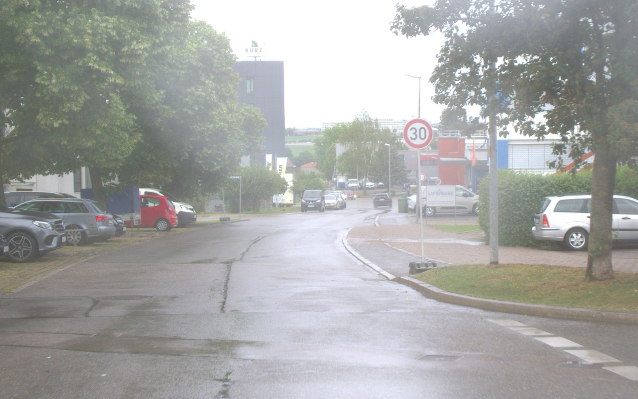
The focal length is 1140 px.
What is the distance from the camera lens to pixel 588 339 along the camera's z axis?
11.5 meters

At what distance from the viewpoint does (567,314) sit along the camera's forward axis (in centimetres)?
1381

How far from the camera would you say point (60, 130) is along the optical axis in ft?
87.0

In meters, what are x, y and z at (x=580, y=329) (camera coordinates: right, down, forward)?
(2.93, 1.48, 12.67)

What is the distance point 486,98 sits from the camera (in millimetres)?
17929

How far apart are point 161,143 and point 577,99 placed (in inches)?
1162

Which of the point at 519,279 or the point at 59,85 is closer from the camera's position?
the point at 519,279

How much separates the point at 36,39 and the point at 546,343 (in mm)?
18834

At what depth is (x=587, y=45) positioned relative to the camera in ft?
54.6

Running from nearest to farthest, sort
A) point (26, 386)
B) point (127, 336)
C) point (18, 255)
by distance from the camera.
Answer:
point (26, 386) → point (127, 336) → point (18, 255)

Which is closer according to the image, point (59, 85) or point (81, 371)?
point (81, 371)

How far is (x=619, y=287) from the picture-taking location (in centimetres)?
1553

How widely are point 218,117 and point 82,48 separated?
15.7 m

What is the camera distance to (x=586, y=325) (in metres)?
13.0

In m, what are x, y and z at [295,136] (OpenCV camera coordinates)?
(-0.40, -1.13, 22.08)

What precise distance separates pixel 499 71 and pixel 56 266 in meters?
12.1

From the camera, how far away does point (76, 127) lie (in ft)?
89.0

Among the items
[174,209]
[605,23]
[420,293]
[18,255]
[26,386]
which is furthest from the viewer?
[174,209]

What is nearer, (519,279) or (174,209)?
(519,279)

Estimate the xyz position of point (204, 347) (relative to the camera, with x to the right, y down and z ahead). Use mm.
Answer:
(-1072, 1439, 10843)

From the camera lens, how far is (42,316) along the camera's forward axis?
14.7 metres

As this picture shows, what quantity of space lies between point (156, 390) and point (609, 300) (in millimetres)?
7799

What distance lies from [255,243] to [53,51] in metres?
11.3
